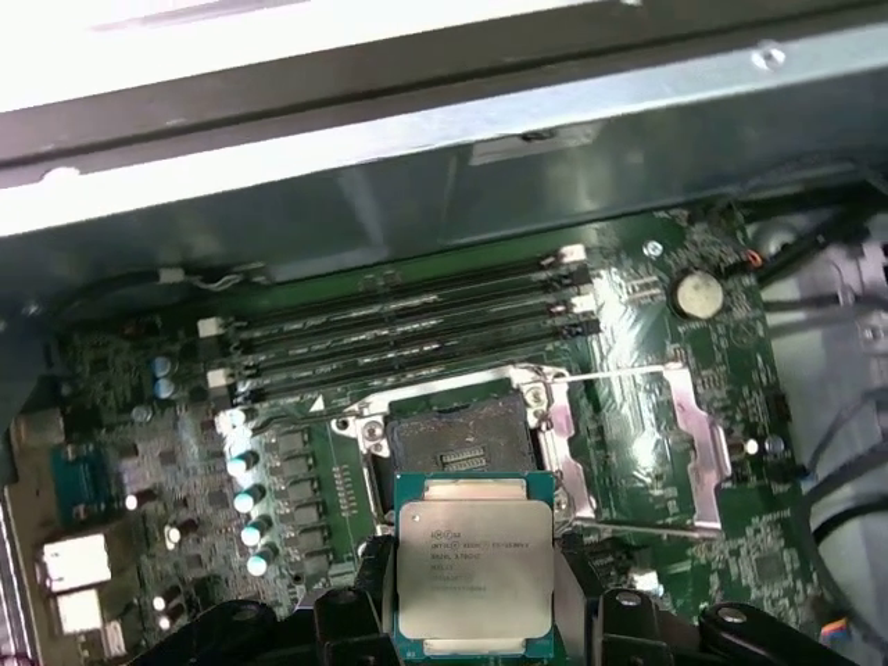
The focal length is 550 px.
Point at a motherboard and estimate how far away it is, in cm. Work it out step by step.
Position in the image: (242, 423)
Endpoints: (48, 454), (789, 416)
Size in the image = sqrt((789 - 48)^2 + (454 - 416)^2) = 742 px
Actual size ≈ 31.0 cm
Depth = focal length * actual size / size in the image = 550 * 31.0 / 742 = 23.0 cm
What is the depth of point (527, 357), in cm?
23.7
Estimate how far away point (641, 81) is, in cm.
8.7
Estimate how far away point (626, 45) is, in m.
0.086
